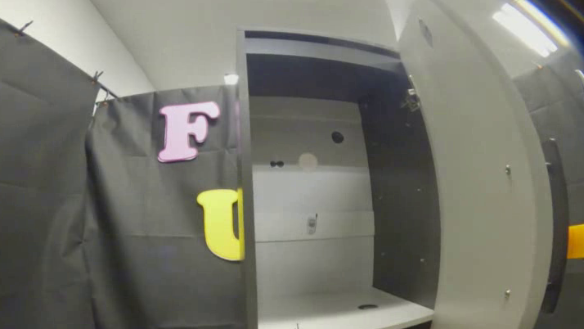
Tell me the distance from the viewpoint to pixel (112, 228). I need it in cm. Pixel (112, 228) sits about 80.7 cm away.
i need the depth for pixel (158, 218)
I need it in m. Its depth is about 0.888 m.
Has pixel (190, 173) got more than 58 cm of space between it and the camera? yes
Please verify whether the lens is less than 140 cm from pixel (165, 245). yes
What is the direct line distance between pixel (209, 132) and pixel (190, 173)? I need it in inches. Around 9.2 in.
